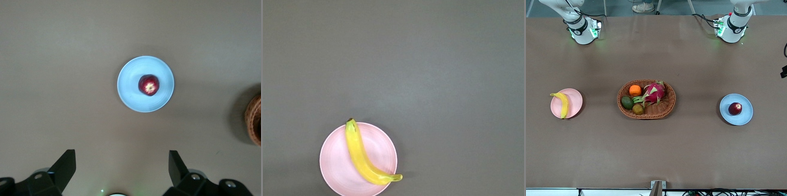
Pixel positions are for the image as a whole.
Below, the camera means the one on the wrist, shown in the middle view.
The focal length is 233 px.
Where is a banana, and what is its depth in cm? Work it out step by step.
Pixel: (362, 157)
Opposite edges: (345, 133), (388, 183)
Span in pixels = √((388 − 345)² + (183 − 133)²) = 66 px
True span ≈ 16.5 cm
Depth = focal length × true span / span in pixels = 233 × 16.5 / 66 = 58.2 cm
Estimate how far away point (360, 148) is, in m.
0.568
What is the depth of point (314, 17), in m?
0.596
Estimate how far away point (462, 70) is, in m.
0.601
